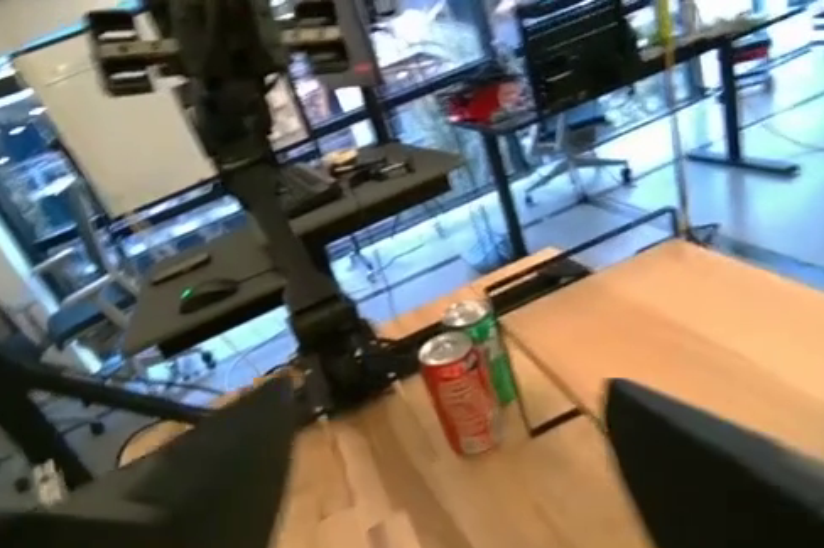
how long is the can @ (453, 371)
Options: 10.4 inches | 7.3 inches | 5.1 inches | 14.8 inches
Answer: 5.1 inches
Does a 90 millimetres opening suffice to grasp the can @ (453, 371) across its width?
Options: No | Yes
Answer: Yes
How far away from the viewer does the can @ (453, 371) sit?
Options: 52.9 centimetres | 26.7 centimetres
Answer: 52.9 centimetres
